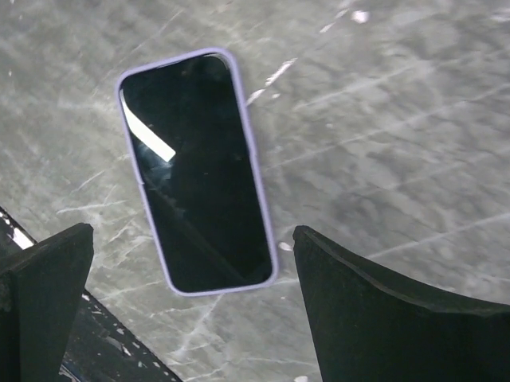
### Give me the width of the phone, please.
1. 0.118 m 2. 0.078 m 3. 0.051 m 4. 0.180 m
2

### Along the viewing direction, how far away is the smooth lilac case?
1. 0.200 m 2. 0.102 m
1

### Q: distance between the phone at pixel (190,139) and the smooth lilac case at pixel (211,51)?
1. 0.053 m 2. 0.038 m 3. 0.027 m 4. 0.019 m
1

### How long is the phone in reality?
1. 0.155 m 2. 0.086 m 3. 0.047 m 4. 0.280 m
1

